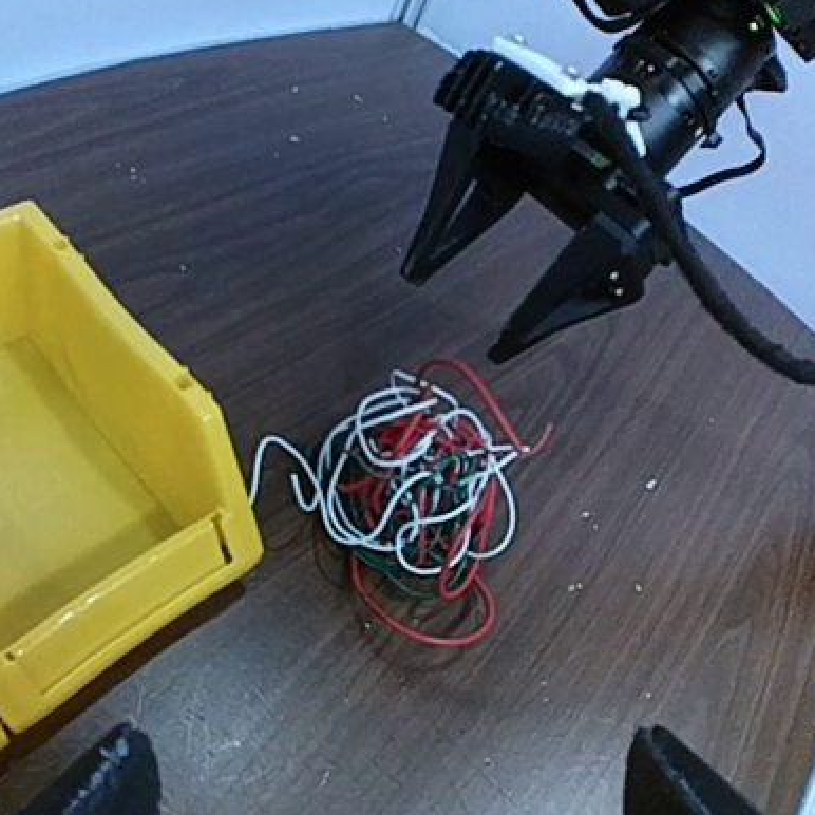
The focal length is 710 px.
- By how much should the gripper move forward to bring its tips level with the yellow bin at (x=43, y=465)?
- 18.7 centimeters
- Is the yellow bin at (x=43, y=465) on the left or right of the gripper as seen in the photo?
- Left
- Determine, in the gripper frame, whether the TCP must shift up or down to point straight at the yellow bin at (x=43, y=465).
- Down
